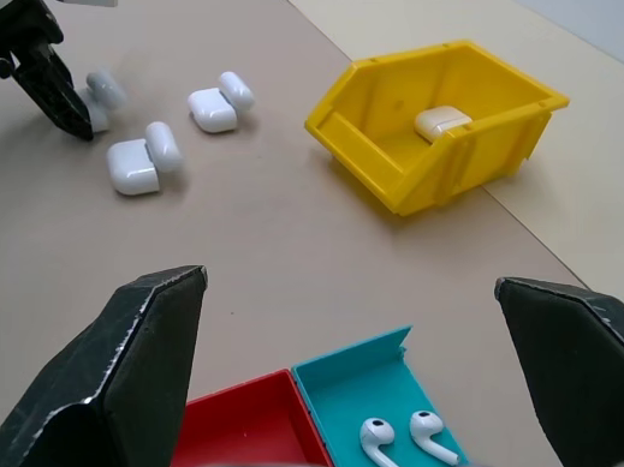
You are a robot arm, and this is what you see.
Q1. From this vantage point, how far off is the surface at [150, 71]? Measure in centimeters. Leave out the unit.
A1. 47.5

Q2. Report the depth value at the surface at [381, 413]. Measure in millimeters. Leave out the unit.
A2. 239

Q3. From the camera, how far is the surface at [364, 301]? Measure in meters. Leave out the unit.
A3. 0.294

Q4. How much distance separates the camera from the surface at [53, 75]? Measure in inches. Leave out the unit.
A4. 13.8

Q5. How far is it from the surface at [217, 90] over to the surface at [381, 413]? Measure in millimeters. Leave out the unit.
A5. 315

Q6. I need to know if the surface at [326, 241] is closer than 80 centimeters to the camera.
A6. Yes

